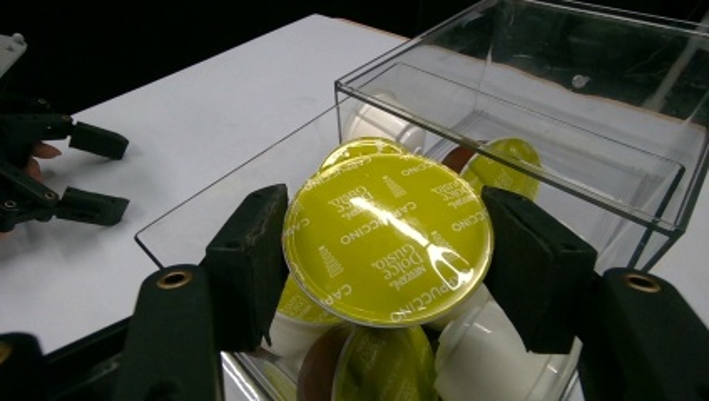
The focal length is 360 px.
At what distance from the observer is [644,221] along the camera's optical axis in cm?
12.1

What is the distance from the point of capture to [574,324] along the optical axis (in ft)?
0.228

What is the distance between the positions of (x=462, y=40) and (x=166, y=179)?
262mm

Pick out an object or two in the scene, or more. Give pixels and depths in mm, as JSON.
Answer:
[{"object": "box", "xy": [504, 162], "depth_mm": 146}]

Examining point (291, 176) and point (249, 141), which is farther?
point (249, 141)

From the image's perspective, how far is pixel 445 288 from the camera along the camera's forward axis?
0.072 m

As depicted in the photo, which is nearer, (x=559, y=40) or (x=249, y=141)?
(x=559, y=40)

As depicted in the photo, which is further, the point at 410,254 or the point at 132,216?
the point at 132,216

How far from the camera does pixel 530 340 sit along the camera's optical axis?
0.237 feet

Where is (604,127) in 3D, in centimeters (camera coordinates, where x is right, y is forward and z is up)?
(20.1, 29.0, 5.8)

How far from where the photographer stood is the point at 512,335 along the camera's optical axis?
113 mm

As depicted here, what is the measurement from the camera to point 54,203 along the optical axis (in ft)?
0.763

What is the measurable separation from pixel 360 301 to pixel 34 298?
0.880 ft

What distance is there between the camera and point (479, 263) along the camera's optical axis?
7.6 centimetres

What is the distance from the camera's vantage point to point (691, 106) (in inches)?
9.50

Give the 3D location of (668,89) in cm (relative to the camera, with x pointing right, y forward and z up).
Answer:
(21.3, 24.5, 7.5)

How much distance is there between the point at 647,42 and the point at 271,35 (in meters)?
0.426

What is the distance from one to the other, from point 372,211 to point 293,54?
43.3 centimetres
